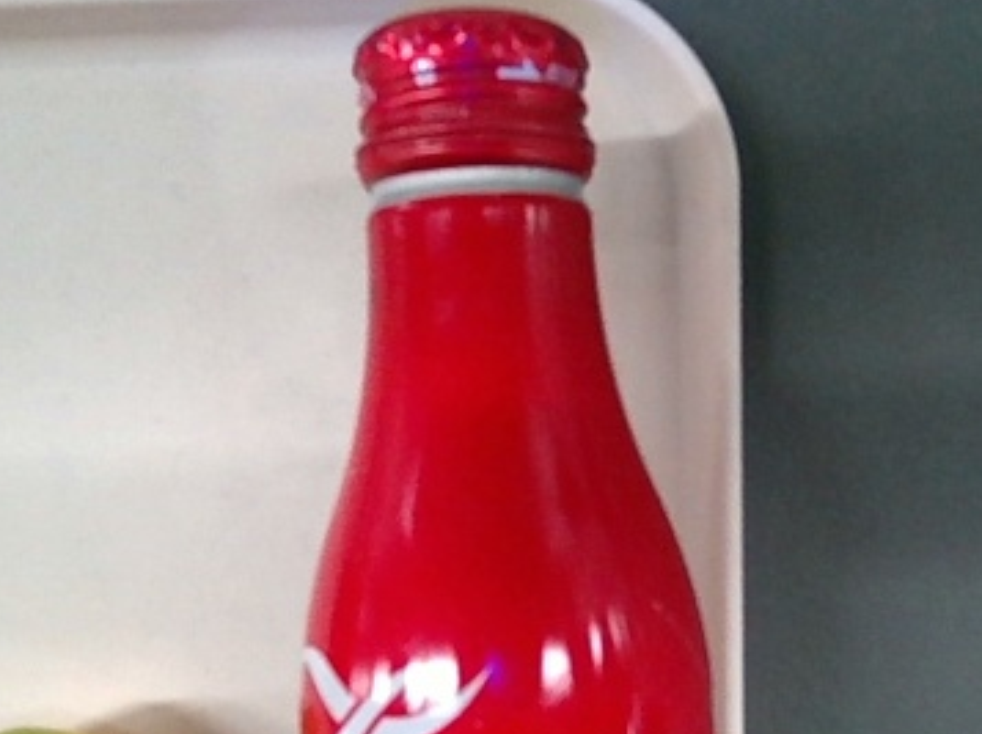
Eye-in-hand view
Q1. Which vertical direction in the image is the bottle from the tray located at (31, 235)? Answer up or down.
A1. down

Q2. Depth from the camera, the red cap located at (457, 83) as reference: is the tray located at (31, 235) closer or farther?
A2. farther

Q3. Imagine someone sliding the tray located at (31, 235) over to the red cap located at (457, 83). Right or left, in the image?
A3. right

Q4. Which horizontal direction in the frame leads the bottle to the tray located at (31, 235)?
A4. left

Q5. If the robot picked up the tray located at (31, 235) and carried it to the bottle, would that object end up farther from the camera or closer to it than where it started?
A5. closer

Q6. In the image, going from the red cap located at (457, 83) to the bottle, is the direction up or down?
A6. down

